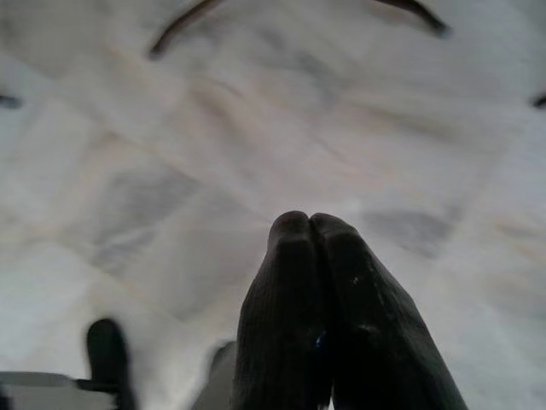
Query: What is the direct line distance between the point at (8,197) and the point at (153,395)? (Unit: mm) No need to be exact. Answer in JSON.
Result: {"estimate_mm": 528}
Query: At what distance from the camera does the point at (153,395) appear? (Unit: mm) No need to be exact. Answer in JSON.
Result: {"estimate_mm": 583}
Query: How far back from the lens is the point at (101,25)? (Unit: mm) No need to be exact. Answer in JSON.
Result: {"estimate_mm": 809}
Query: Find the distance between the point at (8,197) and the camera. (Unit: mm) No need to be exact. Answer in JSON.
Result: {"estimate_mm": 743}
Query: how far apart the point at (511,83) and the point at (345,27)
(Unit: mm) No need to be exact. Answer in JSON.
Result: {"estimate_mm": 382}
